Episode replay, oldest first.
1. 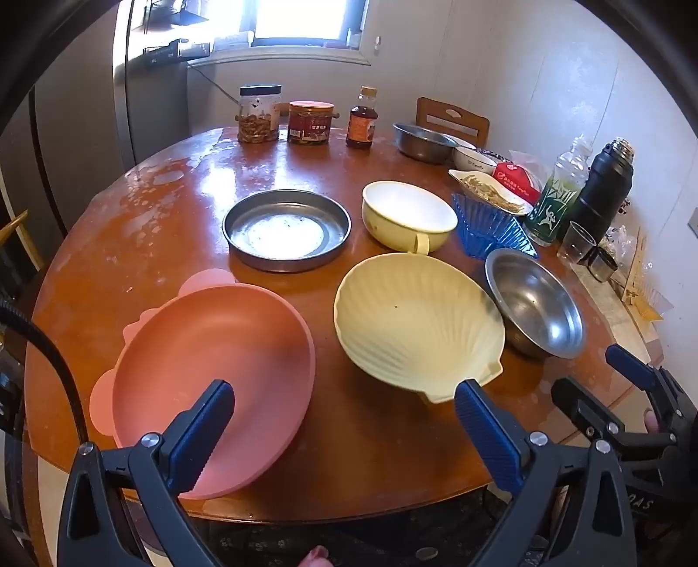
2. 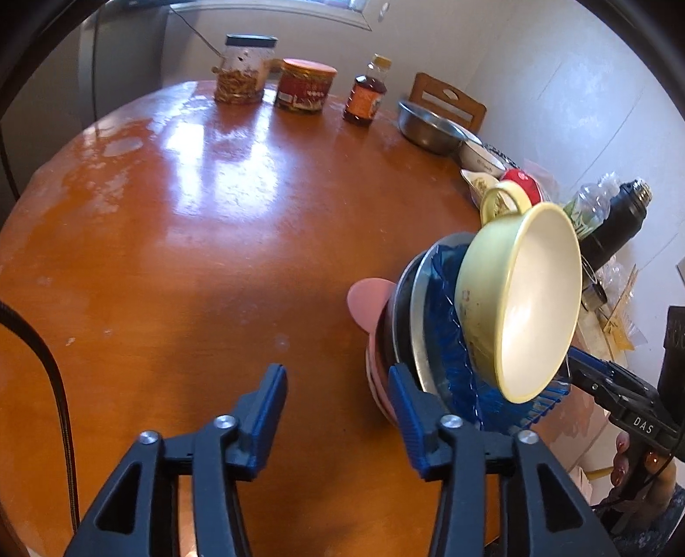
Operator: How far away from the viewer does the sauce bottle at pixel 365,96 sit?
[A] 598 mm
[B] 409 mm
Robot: B
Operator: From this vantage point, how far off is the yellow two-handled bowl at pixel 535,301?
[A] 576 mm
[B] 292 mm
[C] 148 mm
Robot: C
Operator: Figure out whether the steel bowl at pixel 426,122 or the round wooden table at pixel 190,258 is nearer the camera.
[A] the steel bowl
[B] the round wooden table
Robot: B
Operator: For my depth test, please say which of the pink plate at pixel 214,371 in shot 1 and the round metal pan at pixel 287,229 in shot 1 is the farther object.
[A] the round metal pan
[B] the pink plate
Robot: A
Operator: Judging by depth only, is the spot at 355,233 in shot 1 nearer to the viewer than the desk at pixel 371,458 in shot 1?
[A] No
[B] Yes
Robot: A
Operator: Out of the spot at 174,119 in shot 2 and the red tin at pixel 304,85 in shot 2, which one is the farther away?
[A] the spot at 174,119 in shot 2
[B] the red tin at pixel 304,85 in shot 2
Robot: B
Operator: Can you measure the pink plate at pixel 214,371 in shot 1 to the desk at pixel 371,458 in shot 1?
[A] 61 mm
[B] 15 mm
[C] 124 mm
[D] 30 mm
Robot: C
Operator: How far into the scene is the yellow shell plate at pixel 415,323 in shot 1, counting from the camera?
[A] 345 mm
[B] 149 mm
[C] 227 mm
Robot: C
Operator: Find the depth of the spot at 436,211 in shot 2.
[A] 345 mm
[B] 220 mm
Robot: A
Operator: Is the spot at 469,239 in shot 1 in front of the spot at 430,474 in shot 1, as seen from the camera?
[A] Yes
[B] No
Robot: B
